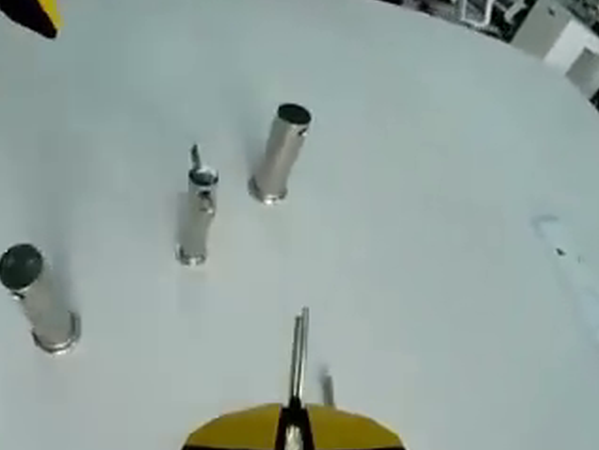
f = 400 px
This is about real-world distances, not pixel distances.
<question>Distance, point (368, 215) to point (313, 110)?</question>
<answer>Roughly 11.2 cm.</answer>
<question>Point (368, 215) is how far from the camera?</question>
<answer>Roughly 27.6 cm.</answer>
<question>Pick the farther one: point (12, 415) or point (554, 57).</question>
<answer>Point (554, 57).</answer>
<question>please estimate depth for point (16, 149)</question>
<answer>Roughly 21.8 cm.</answer>
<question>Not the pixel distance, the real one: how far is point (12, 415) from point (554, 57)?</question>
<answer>Roughly 356.9 cm.</answer>
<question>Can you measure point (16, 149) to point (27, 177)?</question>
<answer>Roughly 3.1 cm.</answer>
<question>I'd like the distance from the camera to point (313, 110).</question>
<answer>Roughly 33.2 cm.</answer>
